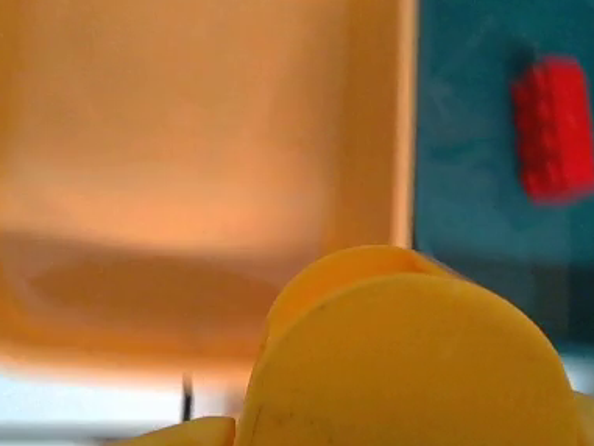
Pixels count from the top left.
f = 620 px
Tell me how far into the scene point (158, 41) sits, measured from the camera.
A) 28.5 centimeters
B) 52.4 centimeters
A
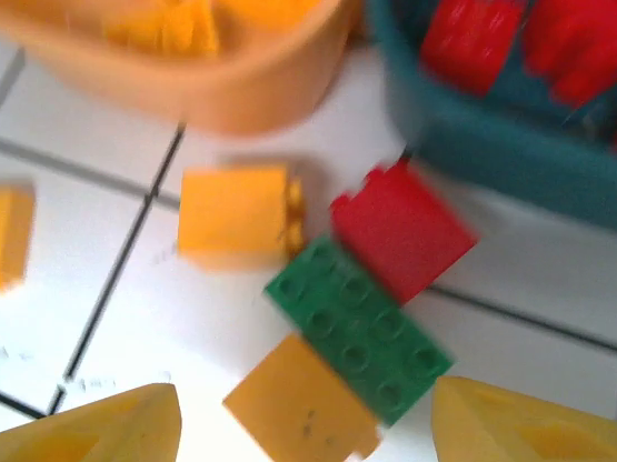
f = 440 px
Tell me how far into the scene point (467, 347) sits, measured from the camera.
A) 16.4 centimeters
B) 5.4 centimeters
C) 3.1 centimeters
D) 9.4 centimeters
A
